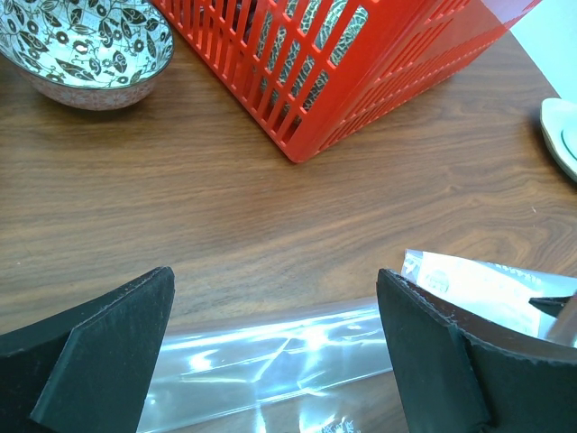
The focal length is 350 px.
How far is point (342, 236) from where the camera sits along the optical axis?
12.44 inches

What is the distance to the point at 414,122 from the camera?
435 millimetres

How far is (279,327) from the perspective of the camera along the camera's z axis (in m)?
0.26

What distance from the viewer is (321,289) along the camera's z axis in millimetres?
285

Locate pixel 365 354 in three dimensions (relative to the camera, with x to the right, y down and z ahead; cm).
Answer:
(5.6, 10.5, 27.3)

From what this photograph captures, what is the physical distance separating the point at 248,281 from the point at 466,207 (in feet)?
0.89

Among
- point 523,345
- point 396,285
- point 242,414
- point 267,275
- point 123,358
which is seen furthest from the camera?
point 267,275

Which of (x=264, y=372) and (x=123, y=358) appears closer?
(x=123, y=358)

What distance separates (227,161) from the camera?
12.14 inches

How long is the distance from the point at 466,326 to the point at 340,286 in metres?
0.21

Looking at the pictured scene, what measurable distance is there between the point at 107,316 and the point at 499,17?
0.42m

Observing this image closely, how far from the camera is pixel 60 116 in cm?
27.0

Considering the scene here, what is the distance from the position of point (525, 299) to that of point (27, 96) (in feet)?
1.54

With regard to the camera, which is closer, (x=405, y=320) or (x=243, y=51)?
(x=405, y=320)

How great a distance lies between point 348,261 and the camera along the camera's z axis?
30.7cm

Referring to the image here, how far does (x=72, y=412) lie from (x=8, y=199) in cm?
21.4

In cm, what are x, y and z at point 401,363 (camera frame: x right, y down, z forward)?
(3.6, 4.8, 11.8)

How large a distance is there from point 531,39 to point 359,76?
0.74m

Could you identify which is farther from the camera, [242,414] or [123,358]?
[242,414]

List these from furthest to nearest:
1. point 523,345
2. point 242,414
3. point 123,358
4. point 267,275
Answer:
point 267,275 → point 242,414 → point 123,358 → point 523,345

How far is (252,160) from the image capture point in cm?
31.9

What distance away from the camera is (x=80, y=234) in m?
0.24

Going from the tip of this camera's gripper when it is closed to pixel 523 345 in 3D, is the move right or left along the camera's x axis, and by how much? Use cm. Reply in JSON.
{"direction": "right", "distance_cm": 5.6}

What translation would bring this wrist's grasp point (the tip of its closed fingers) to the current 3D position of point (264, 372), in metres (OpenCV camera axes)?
(-0.012, 0.080, 0.091)

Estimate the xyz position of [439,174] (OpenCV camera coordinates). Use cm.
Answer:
(16.9, -5.2, 40.7)

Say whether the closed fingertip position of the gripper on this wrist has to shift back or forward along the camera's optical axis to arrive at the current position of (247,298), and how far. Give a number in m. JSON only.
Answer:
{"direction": "forward", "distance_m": 0.112}

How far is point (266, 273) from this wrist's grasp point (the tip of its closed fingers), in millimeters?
128
